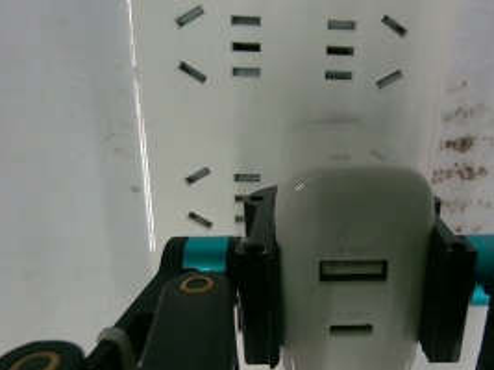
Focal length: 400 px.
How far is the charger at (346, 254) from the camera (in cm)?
8.6
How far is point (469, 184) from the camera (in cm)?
15.4
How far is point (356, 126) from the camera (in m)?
0.115
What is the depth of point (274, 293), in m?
0.085
